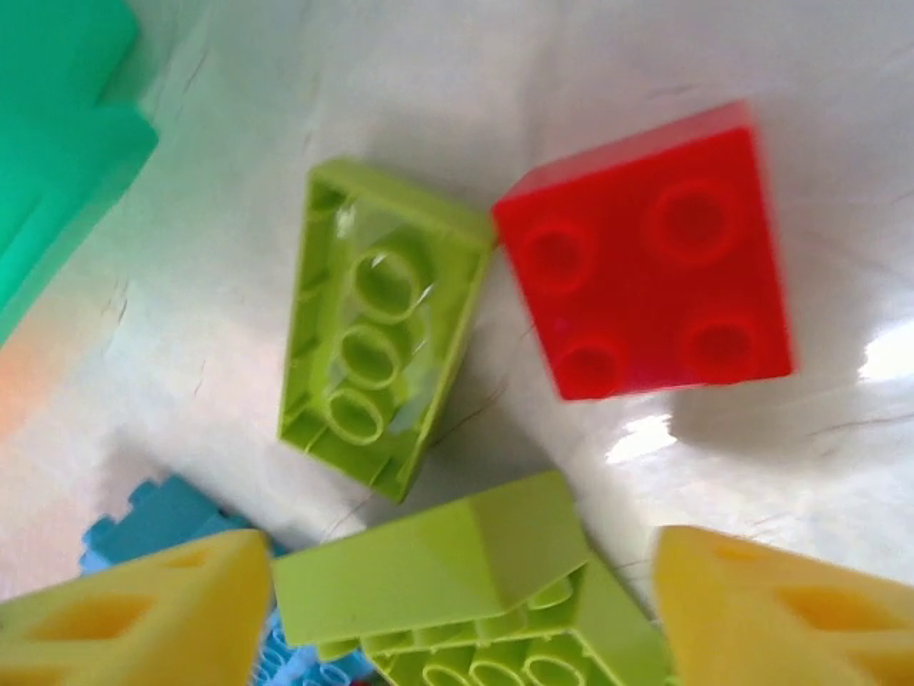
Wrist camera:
For a person standing opposite the camera and facing it, which side of the lime green brick at <394, 256> is the small red plastic brick at <639, 243> on from their point of view, right or left? -> Left
Suppose the small red plastic brick at <639, 243> stays put and the lime green brick at <394, 256> gets nudged away from it. Seen from the camera, does the lime green brick at <394, 256> slide right or left? -> Left
